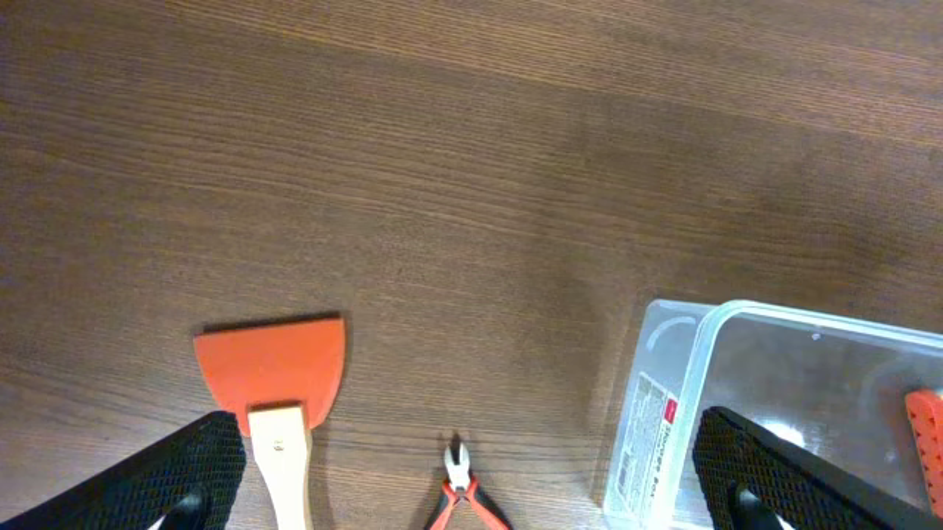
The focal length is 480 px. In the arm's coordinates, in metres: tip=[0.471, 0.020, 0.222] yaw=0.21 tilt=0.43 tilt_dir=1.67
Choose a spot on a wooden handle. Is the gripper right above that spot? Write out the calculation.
Wooden handle: pixel (280, 432)
Spot straight below the gripper: (453, 305)
Error right in the picture ≈ -0.111 m
Error up in the picture ≈ -0.082 m
Picture right, in the arm's axes = (cos(yaw), sin(yaw)) = (cos(0.21), sin(0.21)) = (0.978, 0.208)
Picture up, in the arm's axes = (-sin(yaw), cos(yaw)) = (-0.208, 0.978)
Move = error right * picture right + error up * picture up = -0.111 * (0.978, 0.208) + (-0.082) * (-0.208, 0.978) = (-0.092, -0.103) m
Target = tip + move = (0.471, 0.020) + (-0.092, -0.103) = (0.379, -0.083) m
Distance to move = sqrt((-0.092)^2 + (-0.103)^2) = 0.138 m
Lined up (within 0.02 m)? 0.138 >= 0.02, so no
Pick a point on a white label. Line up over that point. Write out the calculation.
White label: pixel (653, 404)
Spot straight below the gripper: (453, 305)
Error right in the picture ≈ 0.117 m
Error up in the picture ≈ -0.051 m
Picture right, in the arm's axes = (cos(yaw), sin(yaw)) = (cos(0.21), sin(0.21)) = (0.978, 0.208)
Picture up, in the arm's axes = (-sin(yaw), cos(yaw)) = (-0.208, 0.978)
Move = error right * picture right + error up * picture up = 0.117 * (0.978, 0.208) + (-0.051) * (-0.208, 0.978) = (0.125, -0.026) m
Target = tip + move = (0.471, 0.020) + (0.125, -0.026) = (0.596, -0.006) m
Distance to move = sqrt(0.125^2 + (-0.026)^2) = 0.128 m
Lined up to begin with (within 0.02 m)? 0.128 >= 0.02, so no
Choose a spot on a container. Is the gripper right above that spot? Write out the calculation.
Container: pixel (817, 373)
Spot straight below the gripper: (453, 305)
Error right in the picture ≈ 0.265 m
Error up in the picture ≈ -0.048 m
Picture right, in the arm's axes = (cos(yaw), sin(yaw)) = (cos(0.21), sin(0.21)) = (0.978, 0.208)
Picture up, in the arm's axes = (-sin(yaw), cos(yaw)) = (-0.208, 0.978)
Move = error right * picture right + error up * picture up = 0.265 * (0.978, 0.208) + (-0.048) * (-0.208, 0.978) = (0.269, 0.008) m
Target = tip + move = (0.471, 0.020) + (0.269, 0.008) = (0.740, 0.028) m
Distance to move = sqrt(0.269^2 + 0.008^2) = 0.269 m
Lined up (within 0.02 m)? 0.269 >= 0.02, so no
